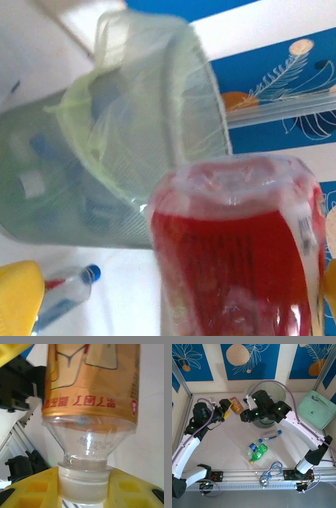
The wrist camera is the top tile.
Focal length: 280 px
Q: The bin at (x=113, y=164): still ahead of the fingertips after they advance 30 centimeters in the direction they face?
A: Nope.
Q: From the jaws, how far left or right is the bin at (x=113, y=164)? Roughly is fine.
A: My estimate is 0.06 meters to the left.
